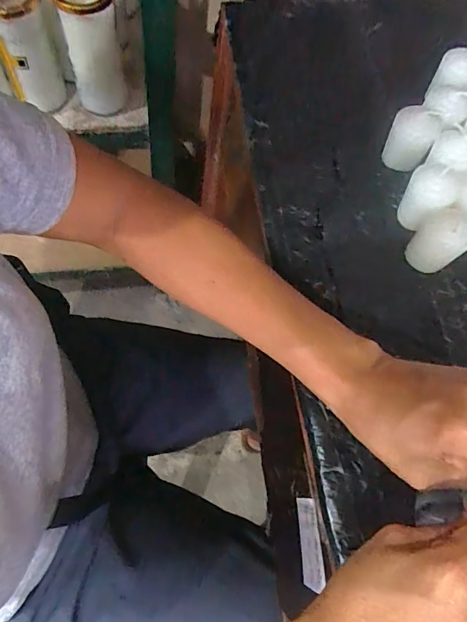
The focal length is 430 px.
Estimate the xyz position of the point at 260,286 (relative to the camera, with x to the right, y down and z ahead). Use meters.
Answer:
(0.018, -0.016, 0.307)

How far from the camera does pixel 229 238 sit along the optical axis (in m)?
0.317

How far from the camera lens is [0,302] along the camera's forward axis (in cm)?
24.4

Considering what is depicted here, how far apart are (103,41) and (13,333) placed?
454 mm

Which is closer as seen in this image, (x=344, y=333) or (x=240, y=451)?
(x=344, y=333)

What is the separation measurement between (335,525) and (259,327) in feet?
0.468

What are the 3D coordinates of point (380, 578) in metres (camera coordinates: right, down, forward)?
(0.078, 0.143, 0.228)

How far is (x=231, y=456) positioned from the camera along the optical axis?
3.379 feet

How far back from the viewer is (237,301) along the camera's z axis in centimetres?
30.9

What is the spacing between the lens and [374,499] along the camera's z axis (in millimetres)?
288

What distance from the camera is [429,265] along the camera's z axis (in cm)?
36.5

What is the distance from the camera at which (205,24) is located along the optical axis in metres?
1.092

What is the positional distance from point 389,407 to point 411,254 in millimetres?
162

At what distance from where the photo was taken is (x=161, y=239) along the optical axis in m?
0.310

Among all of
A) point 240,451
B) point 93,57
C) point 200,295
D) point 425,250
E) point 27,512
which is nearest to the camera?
point 27,512

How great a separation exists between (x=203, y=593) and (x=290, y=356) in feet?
0.983

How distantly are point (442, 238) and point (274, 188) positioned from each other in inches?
5.55

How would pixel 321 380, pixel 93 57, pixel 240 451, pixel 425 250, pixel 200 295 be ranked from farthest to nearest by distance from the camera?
1. pixel 240 451
2. pixel 93 57
3. pixel 425 250
4. pixel 200 295
5. pixel 321 380

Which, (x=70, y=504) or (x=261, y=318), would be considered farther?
(x=70, y=504)

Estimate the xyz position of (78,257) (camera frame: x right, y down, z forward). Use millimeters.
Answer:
(-346, -116, 939)

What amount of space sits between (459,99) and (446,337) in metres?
0.203

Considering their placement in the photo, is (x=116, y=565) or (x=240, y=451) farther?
(x=240, y=451)

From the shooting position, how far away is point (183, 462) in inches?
40.26
